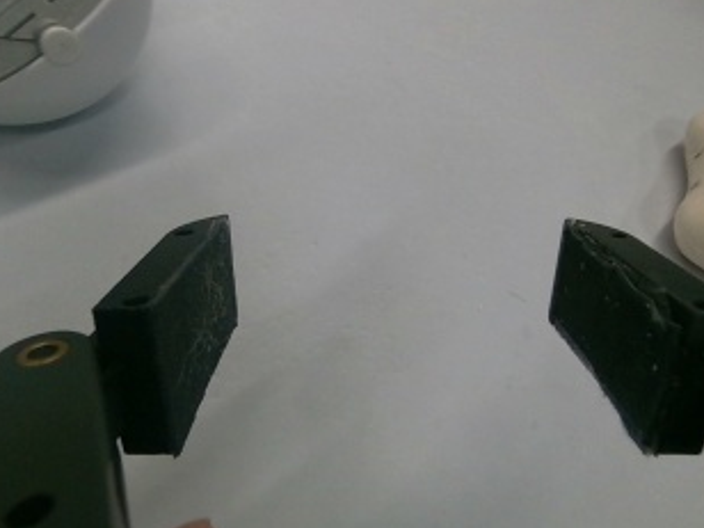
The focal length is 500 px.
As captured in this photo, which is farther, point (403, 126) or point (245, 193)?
point (403, 126)

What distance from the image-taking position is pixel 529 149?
8.60 inches

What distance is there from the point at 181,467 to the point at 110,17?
0.417 ft

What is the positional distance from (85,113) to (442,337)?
14.8cm

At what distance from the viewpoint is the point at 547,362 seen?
168 millimetres

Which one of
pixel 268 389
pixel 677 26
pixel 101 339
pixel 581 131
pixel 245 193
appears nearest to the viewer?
pixel 101 339

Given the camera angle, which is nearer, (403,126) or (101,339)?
(101,339)

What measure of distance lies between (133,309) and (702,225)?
206 mm

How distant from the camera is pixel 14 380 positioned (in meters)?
0.066

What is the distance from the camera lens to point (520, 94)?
23.6 centimetres

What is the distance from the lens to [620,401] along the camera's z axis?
0.084m

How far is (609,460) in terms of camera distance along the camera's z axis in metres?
0.155

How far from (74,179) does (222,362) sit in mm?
80

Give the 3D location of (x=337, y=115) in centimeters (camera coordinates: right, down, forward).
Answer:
(-0.6, -6.1, 20.4)

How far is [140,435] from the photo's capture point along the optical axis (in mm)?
78

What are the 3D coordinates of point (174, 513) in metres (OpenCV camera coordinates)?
(-0.044, 0.063, 0.125)

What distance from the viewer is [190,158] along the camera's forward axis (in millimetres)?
179
